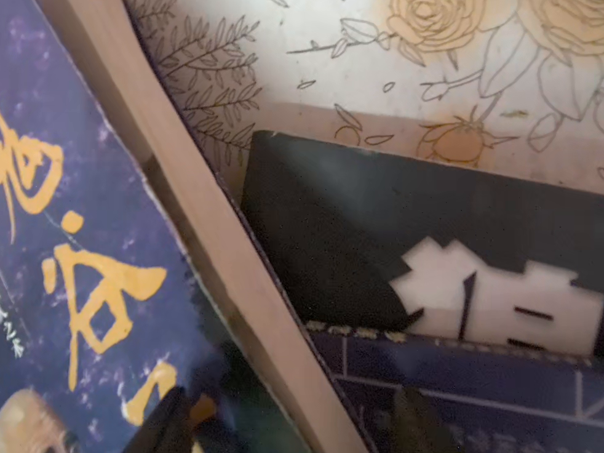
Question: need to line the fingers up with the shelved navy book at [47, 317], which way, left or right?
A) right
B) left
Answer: B) left

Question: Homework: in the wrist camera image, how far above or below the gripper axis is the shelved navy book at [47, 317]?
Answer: Up: 10mm.

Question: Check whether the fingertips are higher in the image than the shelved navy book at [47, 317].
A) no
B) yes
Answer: A) no

